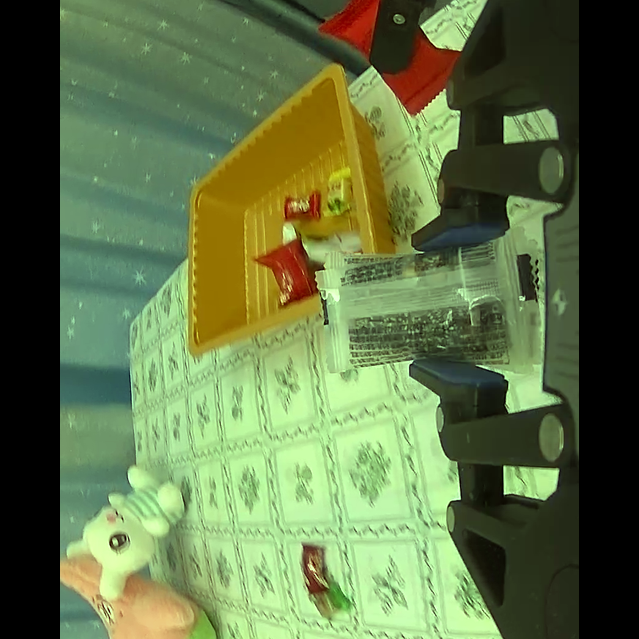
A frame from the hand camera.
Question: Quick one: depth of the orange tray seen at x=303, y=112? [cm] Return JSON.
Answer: {"answer_cm": 40.3}

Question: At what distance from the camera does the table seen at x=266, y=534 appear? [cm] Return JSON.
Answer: {"answer_cm": 44.4}

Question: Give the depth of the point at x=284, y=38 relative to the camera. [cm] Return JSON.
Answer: {"answer_cm": 114.0}

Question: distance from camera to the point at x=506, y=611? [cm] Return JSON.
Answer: {"answer_cm": 6.4}

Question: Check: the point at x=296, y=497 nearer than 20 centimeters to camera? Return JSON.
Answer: {"answer": false}

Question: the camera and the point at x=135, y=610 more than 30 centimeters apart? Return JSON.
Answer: {"answer": true}

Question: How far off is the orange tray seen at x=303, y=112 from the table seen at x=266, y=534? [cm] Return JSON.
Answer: {"answer_cm": 42.7}

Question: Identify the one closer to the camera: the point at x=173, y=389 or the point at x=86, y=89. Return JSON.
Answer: {"answer": "point at x=173, y=389"}

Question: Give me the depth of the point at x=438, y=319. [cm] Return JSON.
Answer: {"answer_cm": 14.3}

